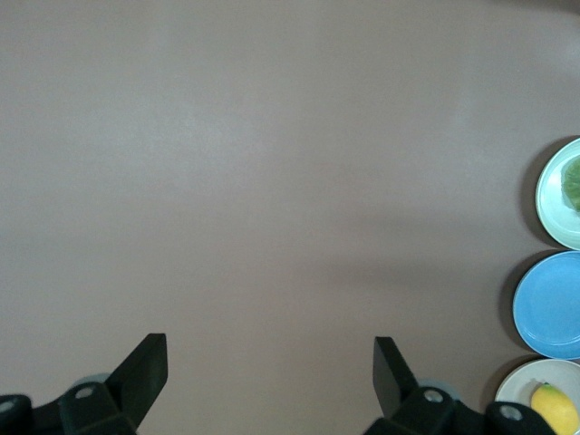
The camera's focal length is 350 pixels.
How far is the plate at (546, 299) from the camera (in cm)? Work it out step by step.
Physical size ≈ 17.8 cm
Edges: (546, 258), (546, 355)
Size in the image = 355 - 258 = 97 px
Depth = focal length · physical size / size in the image = 350 · 17.8 / 97 = 64.2 cm
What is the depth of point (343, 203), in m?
0.614
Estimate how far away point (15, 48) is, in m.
0.582
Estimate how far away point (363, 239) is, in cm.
62.2
